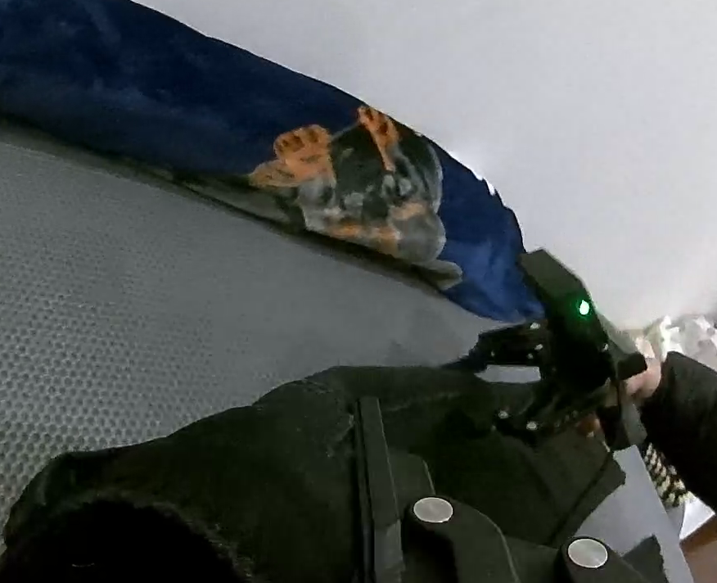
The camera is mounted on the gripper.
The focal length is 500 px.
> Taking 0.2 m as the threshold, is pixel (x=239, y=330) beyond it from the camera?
yes
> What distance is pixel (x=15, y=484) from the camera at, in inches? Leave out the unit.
7.5
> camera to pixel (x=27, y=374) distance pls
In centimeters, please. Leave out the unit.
23.0
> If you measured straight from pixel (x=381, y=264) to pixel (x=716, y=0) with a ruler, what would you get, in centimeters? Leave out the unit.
61.6
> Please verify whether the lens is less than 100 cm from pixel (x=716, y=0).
yes
